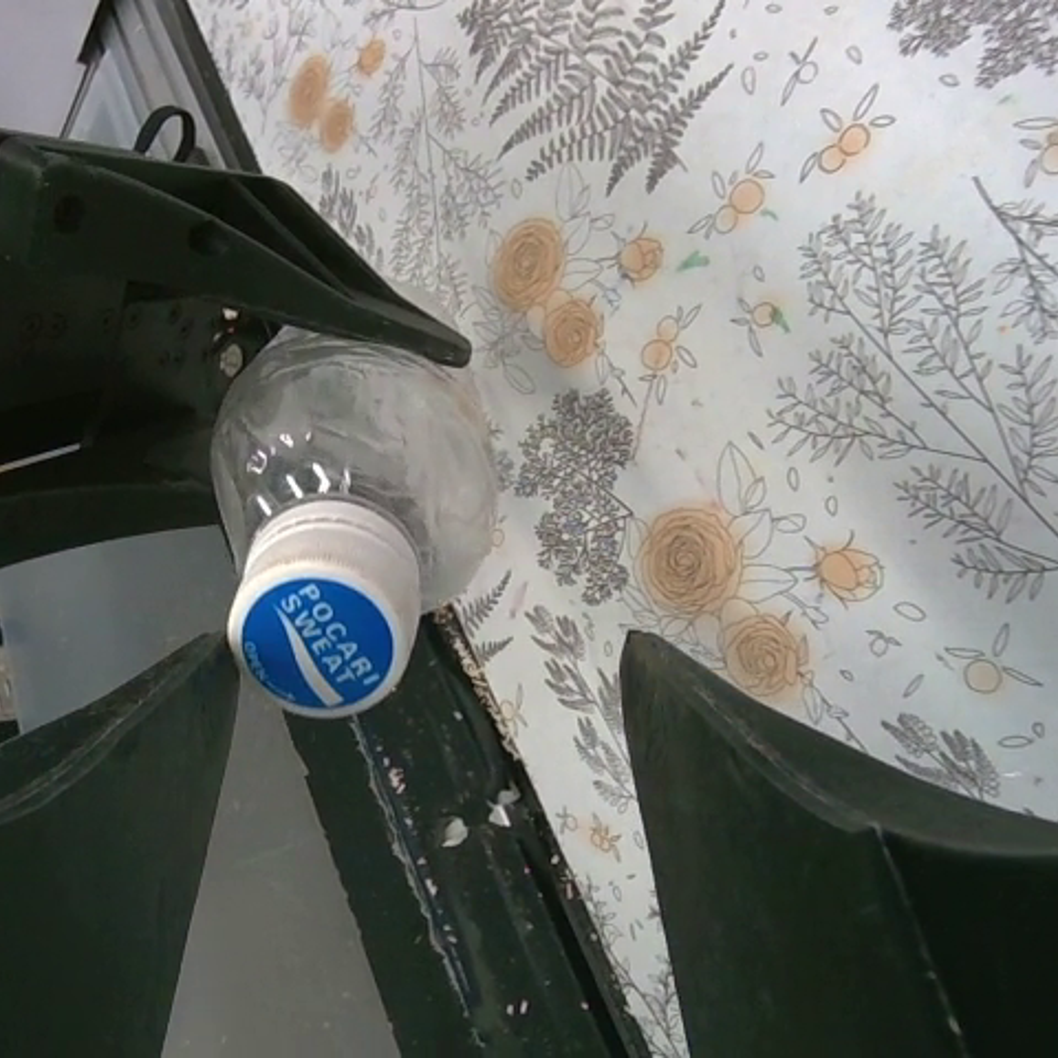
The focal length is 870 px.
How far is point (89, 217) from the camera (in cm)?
17.7
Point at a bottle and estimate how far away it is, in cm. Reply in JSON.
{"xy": [351, 446], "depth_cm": 17.0}
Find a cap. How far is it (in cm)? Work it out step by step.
Position in the image: (327, 611)
Opposite edges: (295, 709), (360, 503)
Size in pixels = sqrt((360 - 295)**2 + (709 - 503)**2) = 216 px
Real size ~ 3.6 cm
Depth = focal length * real size / size in pixels = 870 * 3.6 / 216 = 14.5 cm
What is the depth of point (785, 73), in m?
0.289
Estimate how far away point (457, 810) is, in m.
0.389
